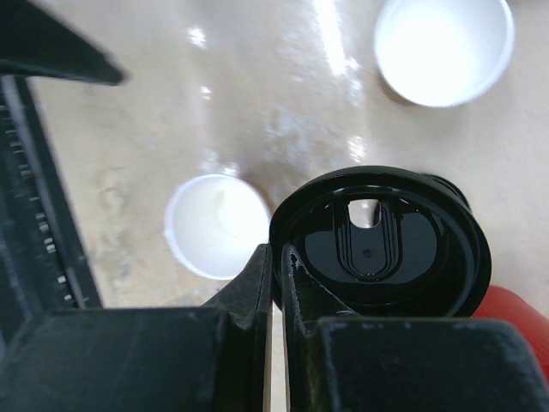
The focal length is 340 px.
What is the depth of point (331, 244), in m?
0.147
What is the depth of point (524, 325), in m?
0.278
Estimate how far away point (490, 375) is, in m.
0.030
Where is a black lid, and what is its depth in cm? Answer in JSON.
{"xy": [420, 263], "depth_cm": 14.7}
